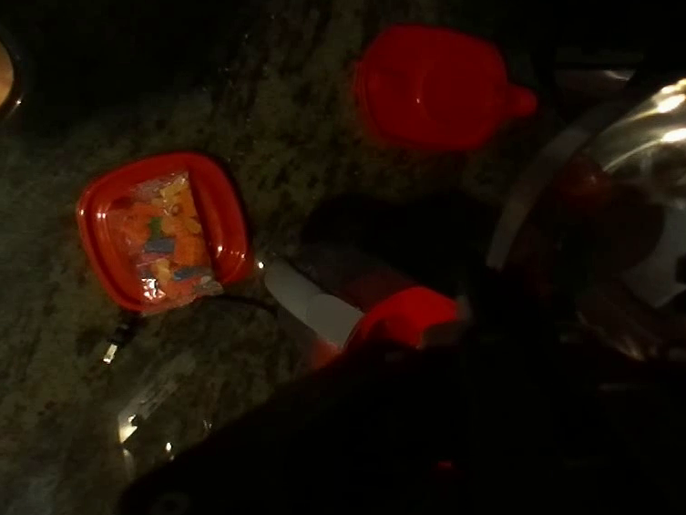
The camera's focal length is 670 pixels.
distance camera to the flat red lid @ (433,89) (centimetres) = 75.3
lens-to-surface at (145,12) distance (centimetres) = 64.6
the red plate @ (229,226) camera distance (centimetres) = 71.4
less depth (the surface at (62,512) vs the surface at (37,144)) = surface at (37,144)
